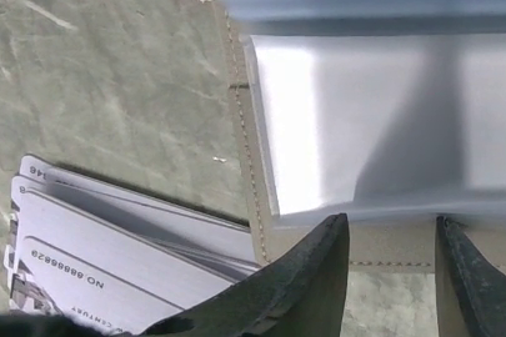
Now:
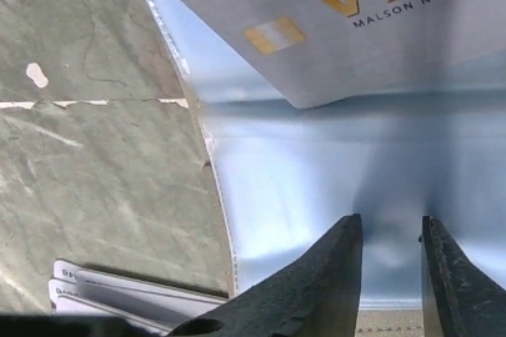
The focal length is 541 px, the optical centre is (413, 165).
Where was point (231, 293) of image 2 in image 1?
[214, 210]
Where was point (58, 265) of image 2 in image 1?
[26, 160]
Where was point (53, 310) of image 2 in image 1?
[12, 212]
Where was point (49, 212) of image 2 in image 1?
[25, 100]
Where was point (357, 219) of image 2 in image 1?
moved
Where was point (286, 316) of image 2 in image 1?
on the gripper
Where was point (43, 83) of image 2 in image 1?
out of view
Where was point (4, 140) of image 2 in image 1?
out of view
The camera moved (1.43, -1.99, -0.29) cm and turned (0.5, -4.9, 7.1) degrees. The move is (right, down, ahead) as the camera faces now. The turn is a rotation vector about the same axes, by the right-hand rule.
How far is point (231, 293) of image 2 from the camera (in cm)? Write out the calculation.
Match in image 1: (214, 210)
Lens distortion: small
With the camera's turn undone = (214, 210) rotated by (-0.5, 4.9, -7.1) degrees = (272, 234)
Parallax in y = 234 - 293 = -59 px
Pixels from centre = 234 - 165 = 69 px
Depth = (focal length * move down - pixels from centre * move ahead) / parallax = (541 * (-1.99) - 69 * (-0.29)) / (-59) = (-1076.59 - (-20.01)) / (-59) = -1056.58 / (-59) = 17.9 cm
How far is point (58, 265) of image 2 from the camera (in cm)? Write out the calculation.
Match in image 1: (26, 160)
Lens distortion: too large to triangulate
Depth: about 18.6 cm
